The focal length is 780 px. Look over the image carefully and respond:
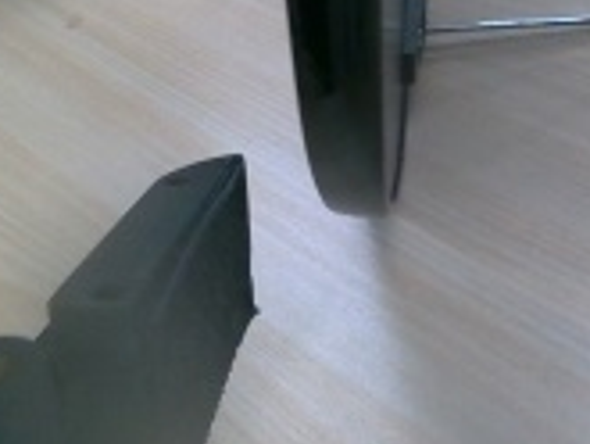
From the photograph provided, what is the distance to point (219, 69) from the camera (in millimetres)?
240

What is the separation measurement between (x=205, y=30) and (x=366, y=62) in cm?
14.9

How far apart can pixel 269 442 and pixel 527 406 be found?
0.181 ft

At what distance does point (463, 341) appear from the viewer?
17.1cm

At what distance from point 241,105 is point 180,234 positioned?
14.9cm

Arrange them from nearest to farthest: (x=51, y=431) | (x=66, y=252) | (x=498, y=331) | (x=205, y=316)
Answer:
1. (x=51, y=431)
2. (x=205, y=316)
3. (x=498, y=331)
4. (x=66, y=252)

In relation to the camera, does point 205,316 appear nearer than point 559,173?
Yes

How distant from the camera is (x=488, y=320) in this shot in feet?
0.564

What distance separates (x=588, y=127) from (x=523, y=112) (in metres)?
0.017

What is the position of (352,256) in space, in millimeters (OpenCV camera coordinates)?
(15, 8, 191)

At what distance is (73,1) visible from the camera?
279 mm

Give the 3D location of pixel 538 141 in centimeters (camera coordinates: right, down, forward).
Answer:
(6.3, -2.1, 19.2)

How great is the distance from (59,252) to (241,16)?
9.1 centimetres

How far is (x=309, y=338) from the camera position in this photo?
183 mm

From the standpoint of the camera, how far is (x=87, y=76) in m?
0.255

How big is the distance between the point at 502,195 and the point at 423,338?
0.137 ft

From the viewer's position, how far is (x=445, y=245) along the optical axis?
0.606ft

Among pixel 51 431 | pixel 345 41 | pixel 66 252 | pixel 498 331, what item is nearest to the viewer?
pixel 51 431

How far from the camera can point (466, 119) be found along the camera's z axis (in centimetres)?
20.3

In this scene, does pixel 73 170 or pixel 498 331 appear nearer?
pixel 498 331

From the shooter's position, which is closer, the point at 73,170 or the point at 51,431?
the point at 51,431

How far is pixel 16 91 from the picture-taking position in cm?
26.1

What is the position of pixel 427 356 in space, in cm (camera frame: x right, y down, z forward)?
(3.0, 2.9, 17.2)
